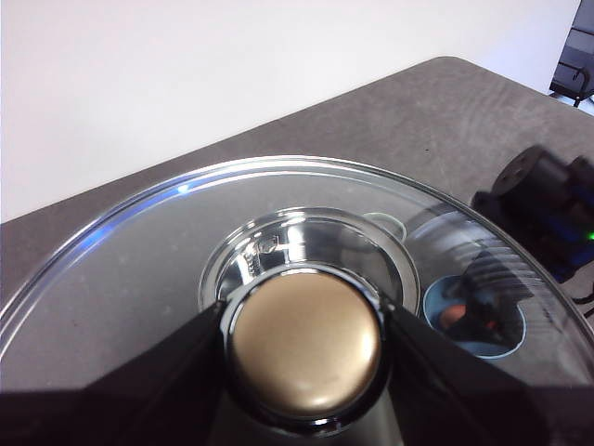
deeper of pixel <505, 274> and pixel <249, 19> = pixel <249, 19>
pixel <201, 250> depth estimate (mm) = 184
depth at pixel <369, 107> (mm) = 969
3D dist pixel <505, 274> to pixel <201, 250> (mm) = 131
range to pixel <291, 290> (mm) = 106
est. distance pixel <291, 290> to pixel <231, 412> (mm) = 35
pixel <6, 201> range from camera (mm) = 728
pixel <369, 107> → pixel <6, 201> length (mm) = 741
